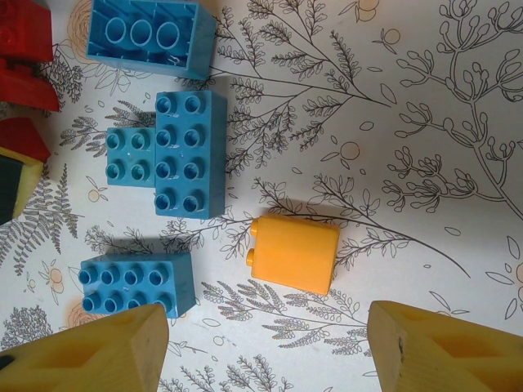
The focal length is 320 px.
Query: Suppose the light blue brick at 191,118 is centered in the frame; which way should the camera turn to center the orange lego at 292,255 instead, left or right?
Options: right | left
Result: right
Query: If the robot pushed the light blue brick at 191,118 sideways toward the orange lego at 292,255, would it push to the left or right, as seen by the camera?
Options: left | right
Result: right
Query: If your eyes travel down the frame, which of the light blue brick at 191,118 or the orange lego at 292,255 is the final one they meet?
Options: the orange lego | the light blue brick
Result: the orange lego
